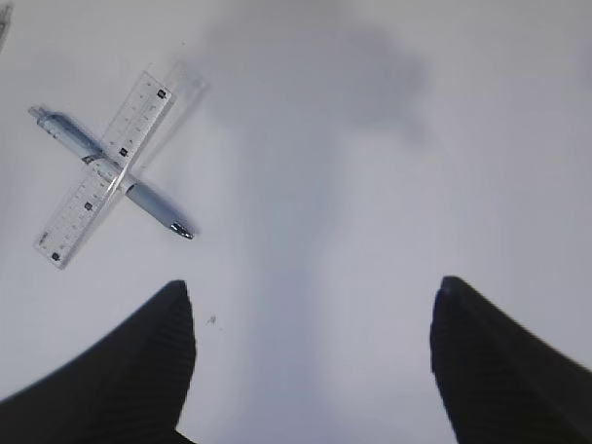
Operator: How far does the pen at (55, 123) sit to either side of the jaws?
[A] right: 17.6cm
[B] left: 17.6cm
Robot: [B]
Operator: Project the fingertip-to-pen at (55, 123) vector onto the approach axis: how long is it?
[A] 15.6cm
[B] 23.7cm
Robot: [B]
